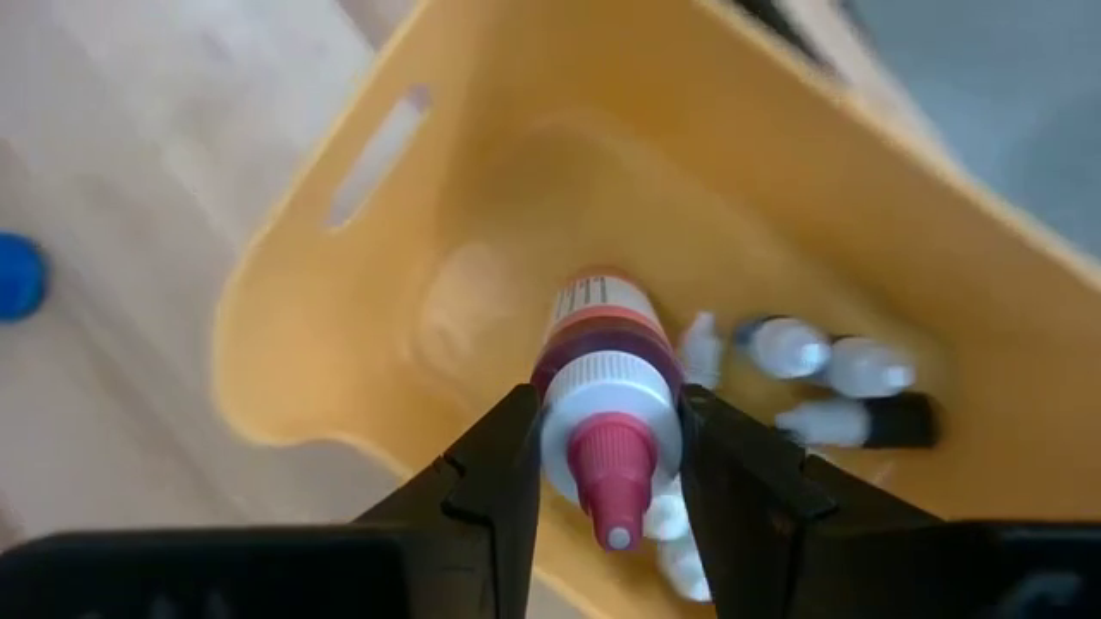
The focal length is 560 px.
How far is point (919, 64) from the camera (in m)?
0.581
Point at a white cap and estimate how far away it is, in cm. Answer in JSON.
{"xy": [828, 422], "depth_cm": 18.3}
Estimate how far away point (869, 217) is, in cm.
14.9
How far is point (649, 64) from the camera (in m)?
0.151
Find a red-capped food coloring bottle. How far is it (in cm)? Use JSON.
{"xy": [606, 377], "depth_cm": 9.9}
